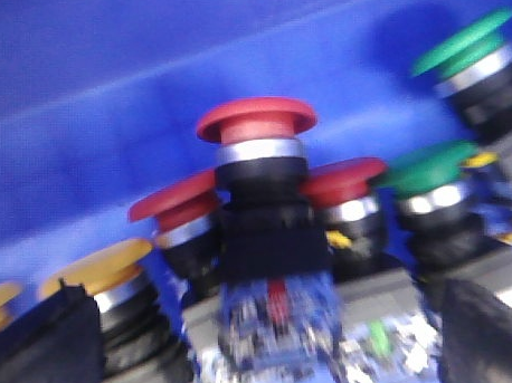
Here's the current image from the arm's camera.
[request] is the red button near (255, 118) thinner than 2.8 centimetres across
[reply] yep
[request] distance the red button near (255, 118) and the yellow button near (105, 269)
Measure in cm.
[reply] 6.4
